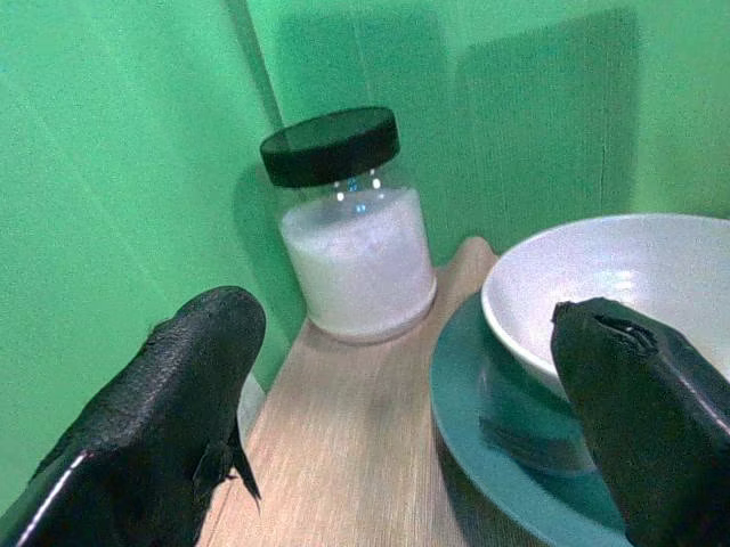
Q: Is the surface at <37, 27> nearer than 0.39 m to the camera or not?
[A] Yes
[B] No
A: A
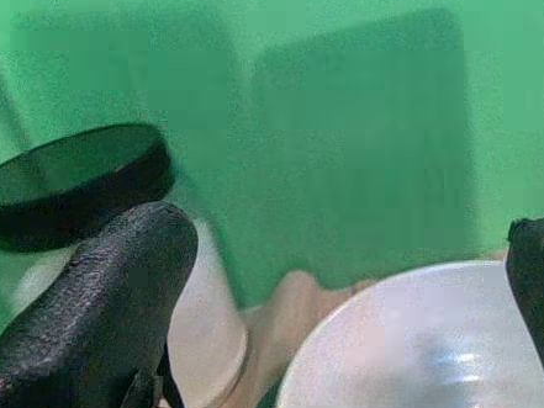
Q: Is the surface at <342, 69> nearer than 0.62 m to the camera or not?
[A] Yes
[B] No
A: A
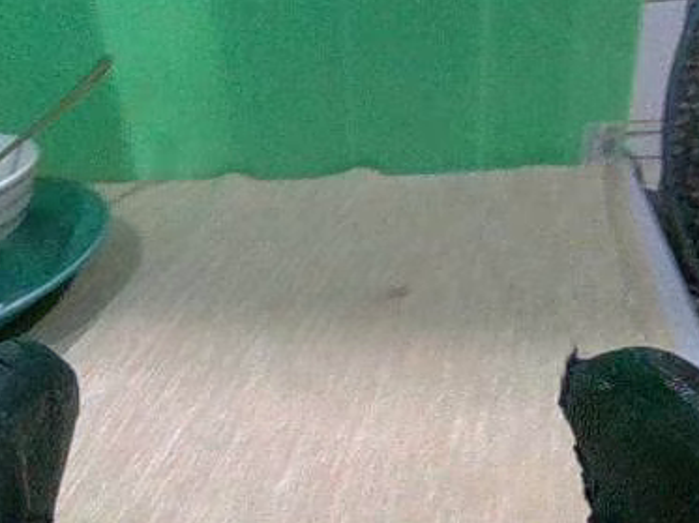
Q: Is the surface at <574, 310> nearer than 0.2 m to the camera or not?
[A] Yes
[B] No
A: B
